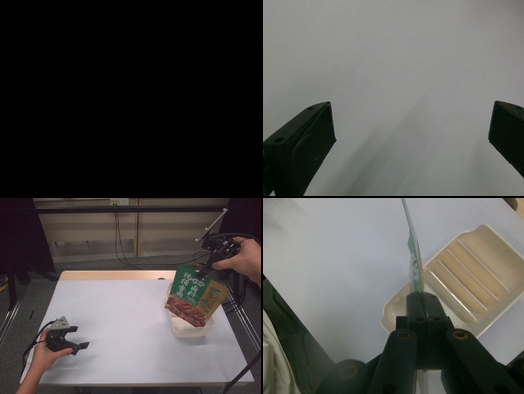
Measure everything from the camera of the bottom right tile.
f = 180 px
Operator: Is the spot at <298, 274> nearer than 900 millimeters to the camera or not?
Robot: yep
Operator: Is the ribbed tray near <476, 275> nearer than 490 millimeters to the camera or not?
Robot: yep
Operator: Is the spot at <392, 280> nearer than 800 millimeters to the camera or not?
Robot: yep
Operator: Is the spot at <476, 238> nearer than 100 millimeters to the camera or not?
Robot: nope
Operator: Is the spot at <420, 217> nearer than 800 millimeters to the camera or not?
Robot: yep
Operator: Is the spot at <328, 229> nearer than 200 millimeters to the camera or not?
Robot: nope
